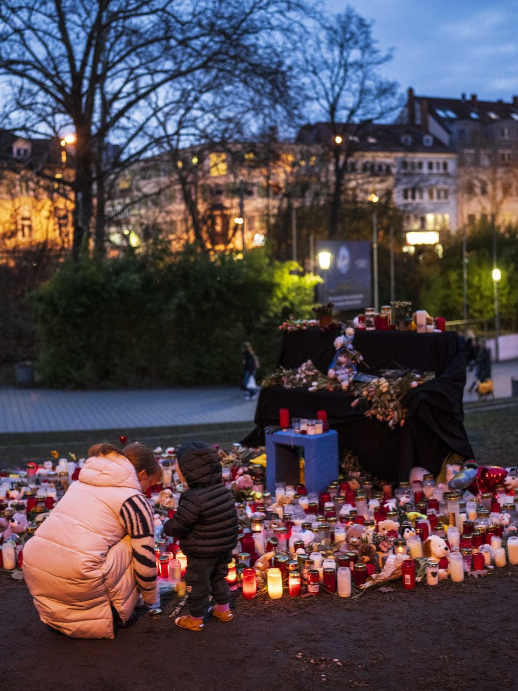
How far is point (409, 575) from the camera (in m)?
6.812
